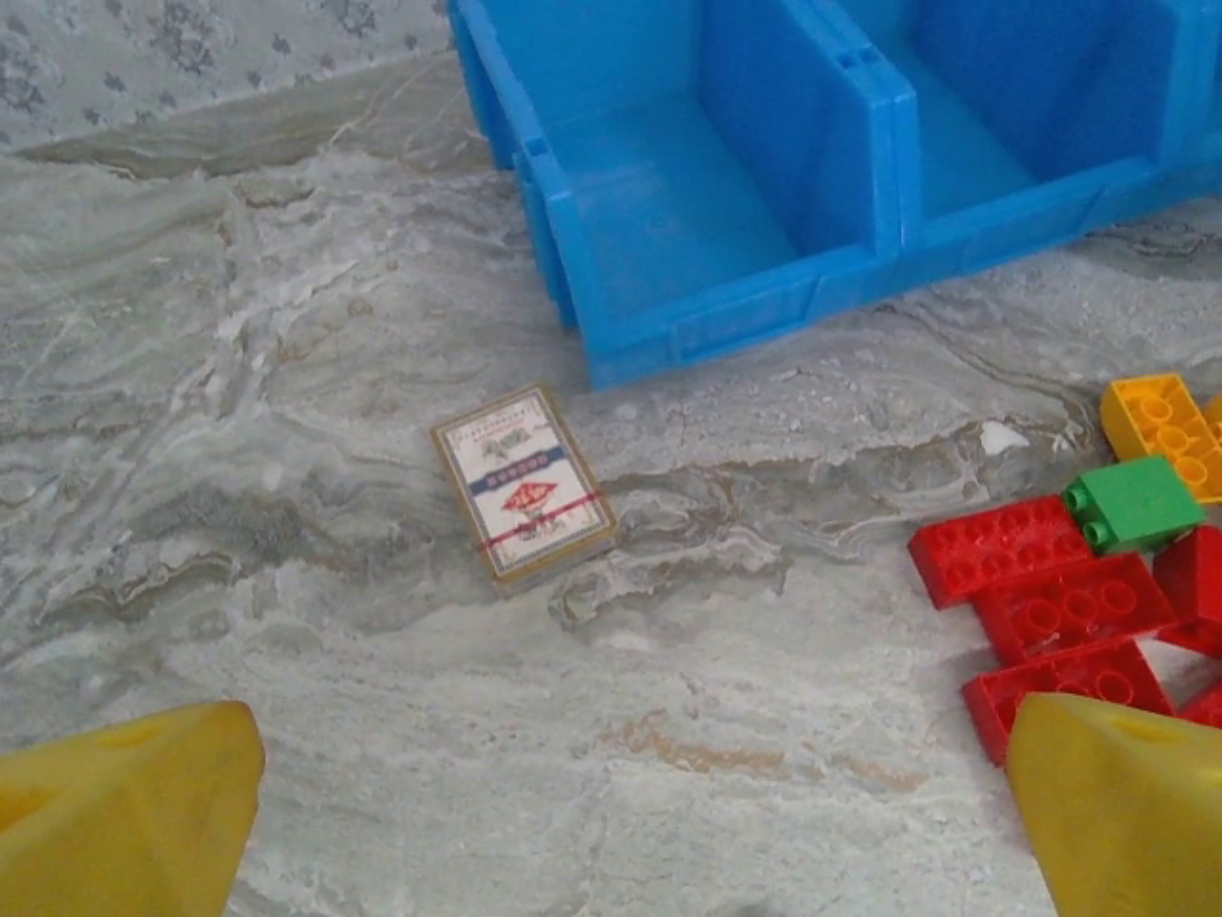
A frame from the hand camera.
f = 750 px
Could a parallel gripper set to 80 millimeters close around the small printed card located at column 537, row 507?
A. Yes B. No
A

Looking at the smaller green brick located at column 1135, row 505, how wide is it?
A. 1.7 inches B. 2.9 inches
A

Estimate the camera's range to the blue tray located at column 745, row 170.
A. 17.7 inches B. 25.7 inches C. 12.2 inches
A

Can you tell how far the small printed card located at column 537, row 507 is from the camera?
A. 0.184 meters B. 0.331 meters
B

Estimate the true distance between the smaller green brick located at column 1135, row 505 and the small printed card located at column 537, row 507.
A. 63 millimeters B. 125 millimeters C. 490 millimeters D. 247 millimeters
D

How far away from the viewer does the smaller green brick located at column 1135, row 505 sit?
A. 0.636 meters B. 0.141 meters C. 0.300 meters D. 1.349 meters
C

